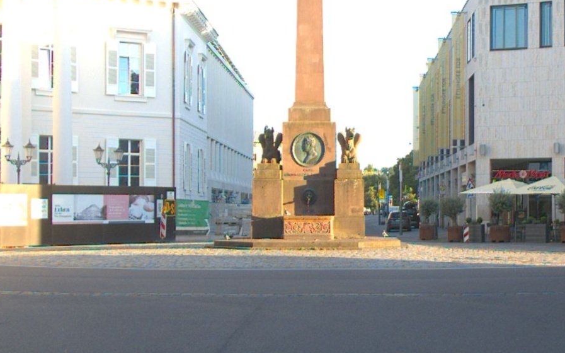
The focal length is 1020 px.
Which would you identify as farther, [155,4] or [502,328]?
[155,4]

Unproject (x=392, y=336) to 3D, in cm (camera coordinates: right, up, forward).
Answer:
(128, -178, 1176)

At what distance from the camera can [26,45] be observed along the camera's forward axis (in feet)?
180

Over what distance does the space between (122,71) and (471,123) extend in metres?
21.4

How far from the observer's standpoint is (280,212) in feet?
107

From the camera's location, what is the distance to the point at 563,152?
56.4m

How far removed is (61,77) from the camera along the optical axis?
2056 inches

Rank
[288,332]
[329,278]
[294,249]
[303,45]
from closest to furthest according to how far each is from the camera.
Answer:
[288,332]
[329,278]
[294,249]
[303,45]

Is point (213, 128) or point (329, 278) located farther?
point (213, 128)

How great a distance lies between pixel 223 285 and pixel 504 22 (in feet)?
143

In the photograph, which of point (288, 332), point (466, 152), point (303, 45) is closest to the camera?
point (288, 332)

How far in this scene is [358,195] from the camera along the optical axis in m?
32.5

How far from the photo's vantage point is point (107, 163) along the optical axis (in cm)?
5817

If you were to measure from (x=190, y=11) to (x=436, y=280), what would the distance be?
4331 cm

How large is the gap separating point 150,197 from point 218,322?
3571cm

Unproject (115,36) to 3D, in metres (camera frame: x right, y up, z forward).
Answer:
(-9.32, 7.48, 58.50)

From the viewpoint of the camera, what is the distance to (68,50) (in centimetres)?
5238

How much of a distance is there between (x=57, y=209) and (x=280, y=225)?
16.5 m

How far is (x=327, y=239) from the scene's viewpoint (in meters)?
31.4

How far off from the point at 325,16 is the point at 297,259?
10729mm

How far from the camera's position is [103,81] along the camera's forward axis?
58232 mm

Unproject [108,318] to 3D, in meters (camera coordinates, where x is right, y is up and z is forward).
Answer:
(-2.31, -1.81, 13.83)

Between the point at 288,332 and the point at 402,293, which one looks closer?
the point at 288,332
